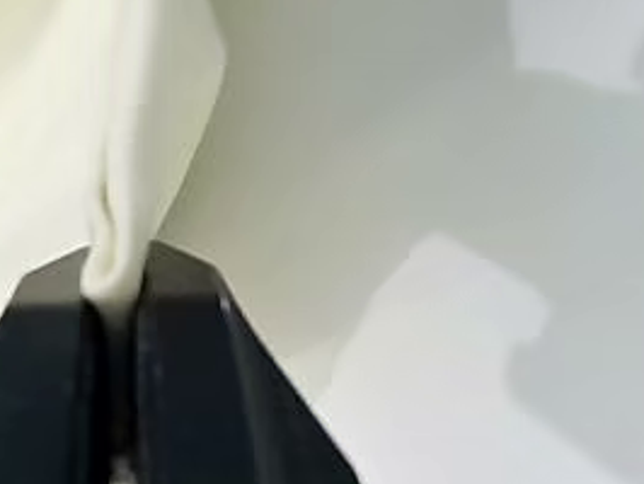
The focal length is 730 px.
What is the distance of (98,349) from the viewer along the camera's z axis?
68 millimetres

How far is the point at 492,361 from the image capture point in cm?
14.7

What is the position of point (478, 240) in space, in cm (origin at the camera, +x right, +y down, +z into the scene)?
(2.9, 0.0, 15.0)

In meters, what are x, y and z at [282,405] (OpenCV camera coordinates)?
(-0.004, 0.015, 0.067)

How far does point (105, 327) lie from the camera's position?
7.3 centimetres

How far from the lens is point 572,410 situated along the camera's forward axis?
0.456ft

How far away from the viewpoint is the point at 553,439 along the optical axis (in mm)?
140

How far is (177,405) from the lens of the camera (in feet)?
0.210

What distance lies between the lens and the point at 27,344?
2.59 inches

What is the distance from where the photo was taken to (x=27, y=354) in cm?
6.5

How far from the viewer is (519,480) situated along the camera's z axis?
0.143 metres

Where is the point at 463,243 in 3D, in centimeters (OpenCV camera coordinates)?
(2.7, 0.0, 15.1)
